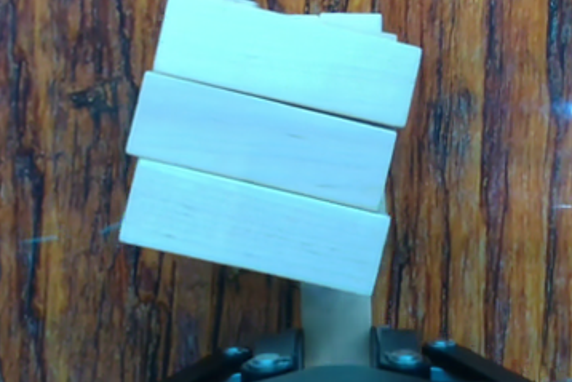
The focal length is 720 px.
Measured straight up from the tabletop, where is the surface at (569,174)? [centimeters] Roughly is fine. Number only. 0
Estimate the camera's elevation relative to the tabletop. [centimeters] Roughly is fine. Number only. 30
